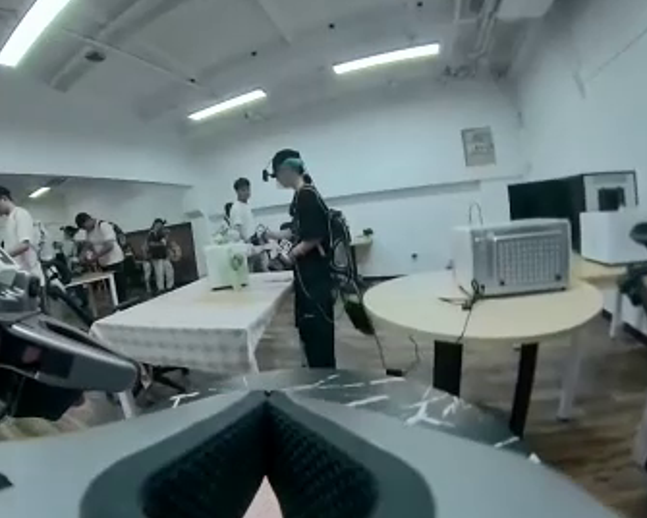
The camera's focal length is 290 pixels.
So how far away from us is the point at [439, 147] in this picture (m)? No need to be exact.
roughly 4.2m
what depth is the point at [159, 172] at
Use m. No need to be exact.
roughly 4.5m
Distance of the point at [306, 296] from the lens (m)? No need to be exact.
roughly 1.7m
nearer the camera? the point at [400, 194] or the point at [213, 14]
the point at [213, 14]
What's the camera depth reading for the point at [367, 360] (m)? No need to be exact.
roughly 2.3m
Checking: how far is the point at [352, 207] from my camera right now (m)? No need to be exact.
roughly 4.8m
